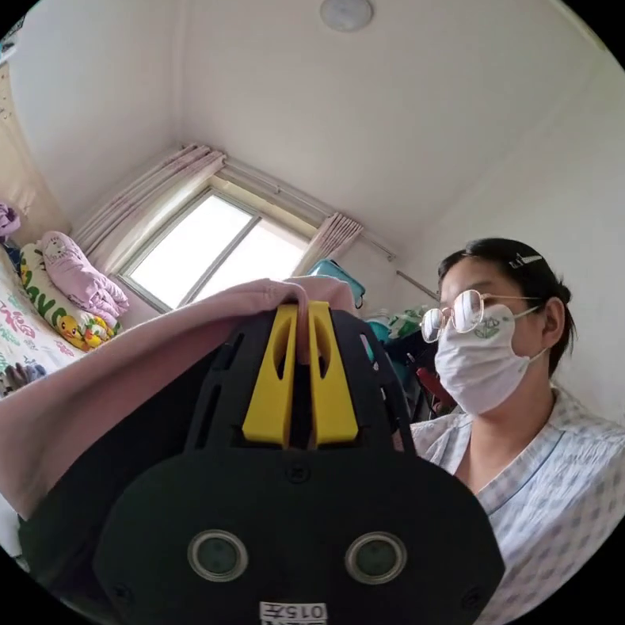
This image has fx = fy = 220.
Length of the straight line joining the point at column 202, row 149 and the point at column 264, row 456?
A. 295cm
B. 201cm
A
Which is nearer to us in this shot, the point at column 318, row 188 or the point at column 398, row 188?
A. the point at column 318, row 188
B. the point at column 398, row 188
B
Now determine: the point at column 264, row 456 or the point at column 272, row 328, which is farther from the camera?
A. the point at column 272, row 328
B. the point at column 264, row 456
A
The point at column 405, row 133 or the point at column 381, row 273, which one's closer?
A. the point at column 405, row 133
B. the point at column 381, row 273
A
